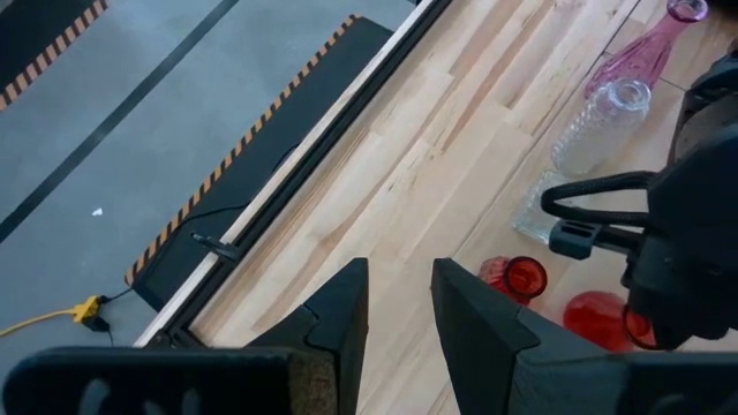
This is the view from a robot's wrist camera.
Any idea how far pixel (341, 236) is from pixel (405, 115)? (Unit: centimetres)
20.6 cm

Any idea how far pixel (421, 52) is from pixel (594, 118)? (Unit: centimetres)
31.1 cm

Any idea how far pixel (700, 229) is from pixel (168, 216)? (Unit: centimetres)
165.1 cm

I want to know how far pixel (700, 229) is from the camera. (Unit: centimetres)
17.0 cm

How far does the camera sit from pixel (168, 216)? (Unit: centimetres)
150.4 cm

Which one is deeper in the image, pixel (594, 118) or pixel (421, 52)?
Pixel (421, 52)

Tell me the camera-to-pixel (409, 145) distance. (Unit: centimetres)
54.5 cm

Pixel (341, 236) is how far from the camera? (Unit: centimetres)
51.1 cm

